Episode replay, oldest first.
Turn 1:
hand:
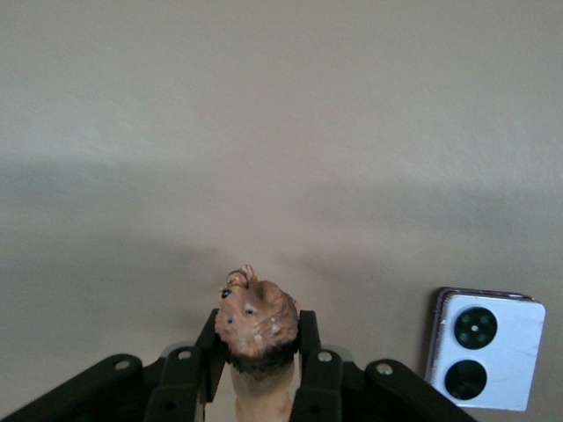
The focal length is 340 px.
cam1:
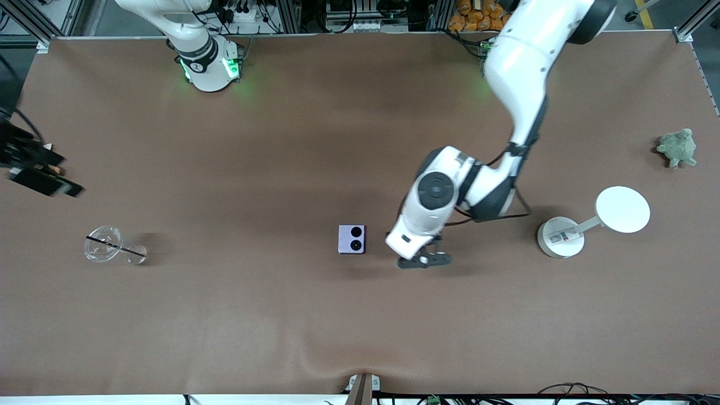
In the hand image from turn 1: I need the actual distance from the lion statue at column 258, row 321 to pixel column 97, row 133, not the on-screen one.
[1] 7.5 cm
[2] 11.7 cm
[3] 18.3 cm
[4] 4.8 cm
3
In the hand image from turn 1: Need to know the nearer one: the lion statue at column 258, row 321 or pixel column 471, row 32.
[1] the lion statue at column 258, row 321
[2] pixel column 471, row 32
1
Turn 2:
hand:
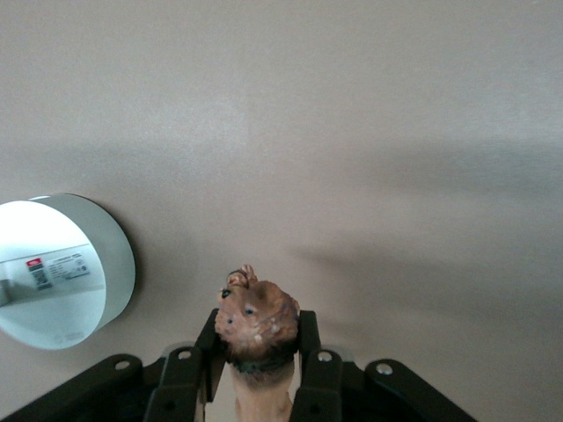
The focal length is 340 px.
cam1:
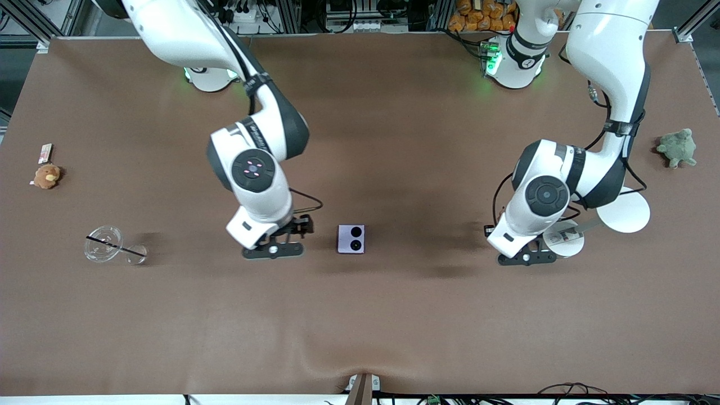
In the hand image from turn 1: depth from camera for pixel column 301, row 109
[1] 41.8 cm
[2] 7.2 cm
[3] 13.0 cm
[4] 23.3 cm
4
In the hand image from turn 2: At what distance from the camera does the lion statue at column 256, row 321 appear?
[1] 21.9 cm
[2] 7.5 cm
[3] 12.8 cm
3
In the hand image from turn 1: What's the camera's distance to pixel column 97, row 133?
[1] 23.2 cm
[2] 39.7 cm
1
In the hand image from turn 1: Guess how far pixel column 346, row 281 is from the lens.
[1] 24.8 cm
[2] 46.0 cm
1
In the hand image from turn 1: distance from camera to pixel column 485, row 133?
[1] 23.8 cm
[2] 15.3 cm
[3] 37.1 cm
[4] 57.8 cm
1
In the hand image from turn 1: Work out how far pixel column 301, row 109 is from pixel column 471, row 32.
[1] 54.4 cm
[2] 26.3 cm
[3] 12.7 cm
3
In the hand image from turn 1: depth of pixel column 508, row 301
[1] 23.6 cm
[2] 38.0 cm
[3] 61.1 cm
1
